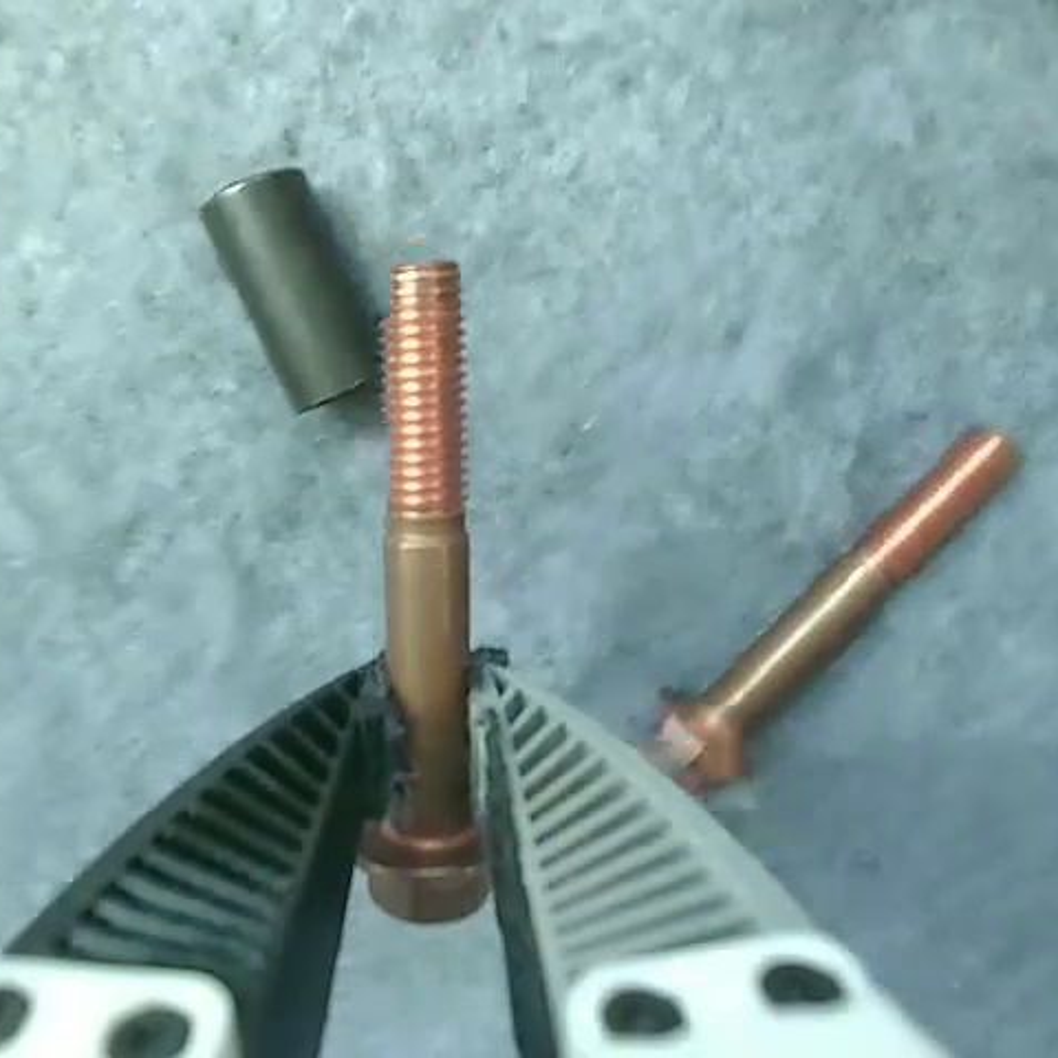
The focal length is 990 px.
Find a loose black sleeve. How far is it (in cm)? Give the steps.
Location: (287, 285)
Edge pixels: (243, 179), (351, 392)
Apparent size = √((351 − 243)² + (392 − 179)²) = 239 px
True size ≈ 3.4 cm
Distance from the camera = focal length × true size / apparent size = 990 × 3.4 / 239 = 14.1 cm
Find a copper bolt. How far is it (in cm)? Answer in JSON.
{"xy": [426, 549], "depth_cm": 10.9}
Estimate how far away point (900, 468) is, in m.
0.157
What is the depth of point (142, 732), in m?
0.182
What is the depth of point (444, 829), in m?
0.116
